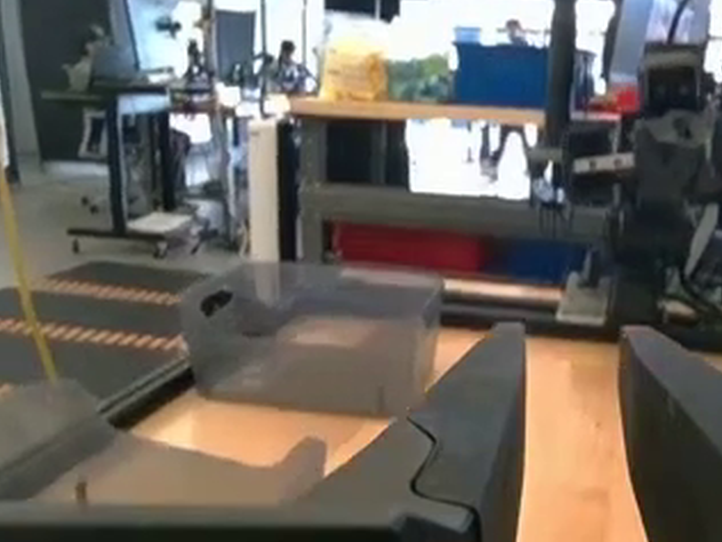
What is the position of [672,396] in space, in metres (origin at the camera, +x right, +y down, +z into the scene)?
(0.034, 0.014, 0.077)

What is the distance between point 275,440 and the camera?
1.760 ft

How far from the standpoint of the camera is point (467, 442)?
70 mm

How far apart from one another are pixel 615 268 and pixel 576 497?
335mm

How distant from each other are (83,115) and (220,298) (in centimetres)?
415.1

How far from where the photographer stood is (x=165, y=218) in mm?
4187

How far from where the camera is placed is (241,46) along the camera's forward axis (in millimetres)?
4455

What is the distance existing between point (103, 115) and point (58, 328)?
1663 mm

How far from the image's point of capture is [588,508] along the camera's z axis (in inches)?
17.06

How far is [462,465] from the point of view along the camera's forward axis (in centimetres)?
6.6

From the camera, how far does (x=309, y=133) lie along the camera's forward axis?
247.1cm

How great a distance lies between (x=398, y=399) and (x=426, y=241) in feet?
6.00

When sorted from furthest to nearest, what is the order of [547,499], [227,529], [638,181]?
1. [638,181]
2. [547,499]
3. [227,529]

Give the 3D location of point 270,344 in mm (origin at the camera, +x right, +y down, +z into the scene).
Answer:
(-66, 56, 596)

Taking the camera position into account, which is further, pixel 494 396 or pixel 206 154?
pixel 206 154

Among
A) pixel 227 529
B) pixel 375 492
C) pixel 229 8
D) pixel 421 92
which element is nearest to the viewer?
pixel 227 529

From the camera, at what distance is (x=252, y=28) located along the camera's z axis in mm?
4456

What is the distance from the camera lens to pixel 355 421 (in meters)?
0.56

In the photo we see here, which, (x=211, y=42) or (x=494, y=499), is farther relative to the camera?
(x=211, y=42)

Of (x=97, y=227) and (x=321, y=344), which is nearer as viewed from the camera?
(x=321, y=344)

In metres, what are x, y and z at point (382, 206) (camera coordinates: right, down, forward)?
(0.072, -0.192, 2.238)
